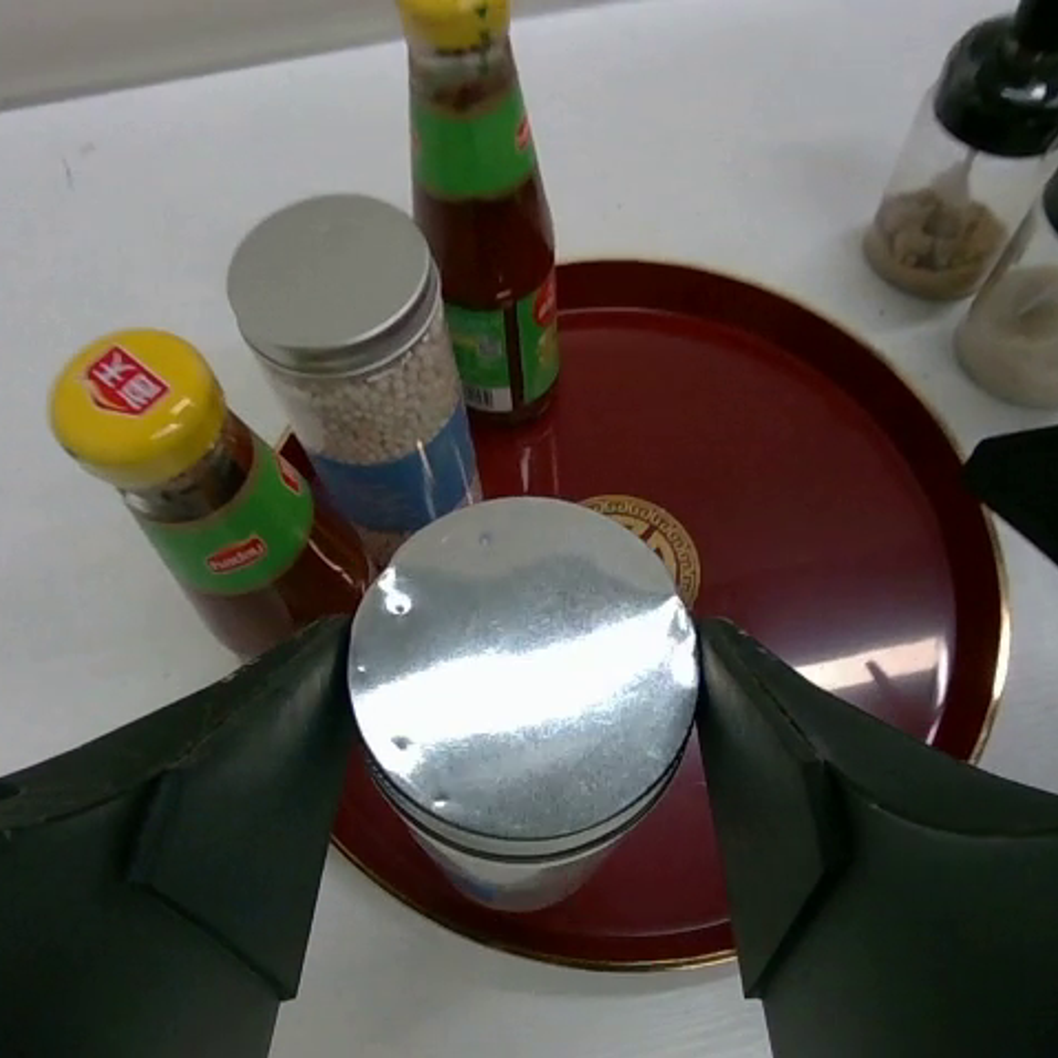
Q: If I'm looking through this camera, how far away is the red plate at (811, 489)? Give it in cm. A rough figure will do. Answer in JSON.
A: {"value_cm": 37}
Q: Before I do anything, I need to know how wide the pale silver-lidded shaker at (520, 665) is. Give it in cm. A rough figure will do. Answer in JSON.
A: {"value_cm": 6}
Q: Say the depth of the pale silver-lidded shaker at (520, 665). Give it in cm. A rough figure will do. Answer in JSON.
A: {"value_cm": 14}
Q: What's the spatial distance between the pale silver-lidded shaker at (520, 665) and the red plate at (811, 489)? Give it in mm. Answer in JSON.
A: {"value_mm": 269}
